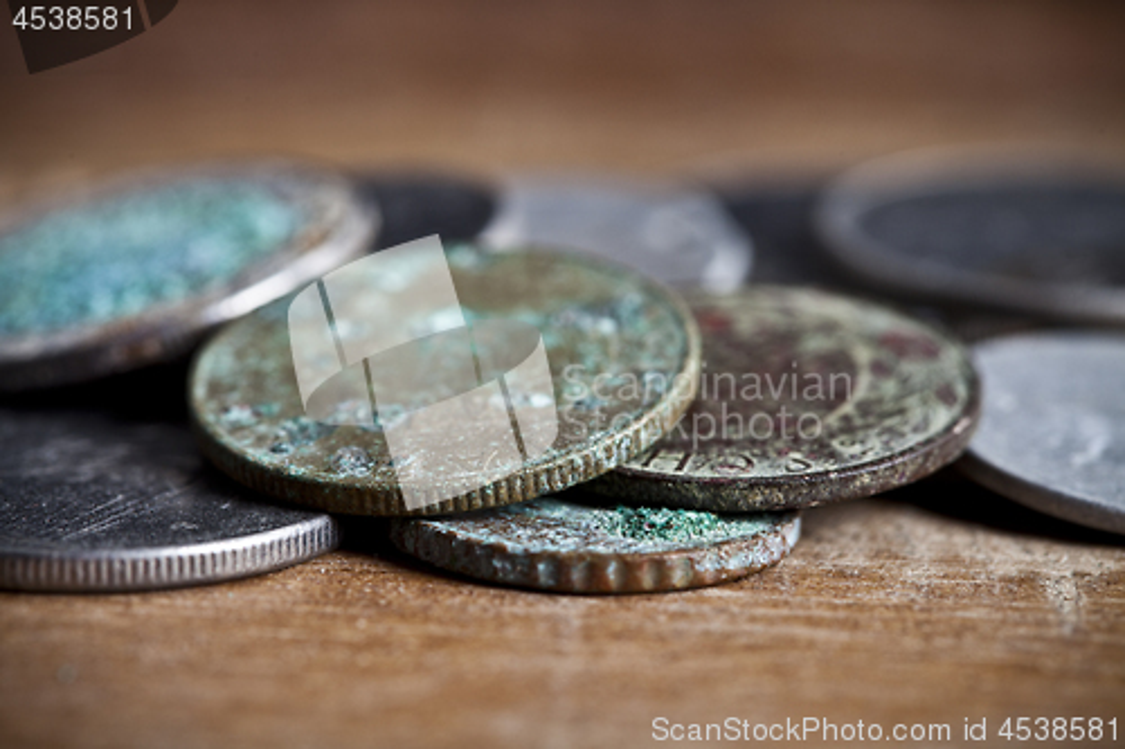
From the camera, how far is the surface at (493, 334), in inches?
About 3.2 in.

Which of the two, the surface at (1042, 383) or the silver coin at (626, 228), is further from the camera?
The silver coin at (626, 228).

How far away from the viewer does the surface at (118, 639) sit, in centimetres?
About 7.1 cm.

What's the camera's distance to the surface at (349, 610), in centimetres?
About 7.3 cm.

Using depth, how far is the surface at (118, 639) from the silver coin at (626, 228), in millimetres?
About 49 mm.

